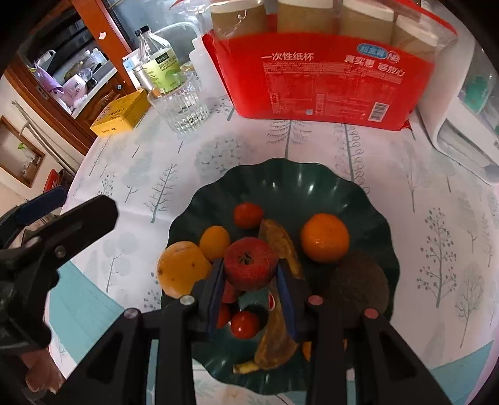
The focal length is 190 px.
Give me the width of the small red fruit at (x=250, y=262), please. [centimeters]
Maybe 3.1 cm.
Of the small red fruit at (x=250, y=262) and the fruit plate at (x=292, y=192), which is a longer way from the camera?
Looks like the fruit plate.
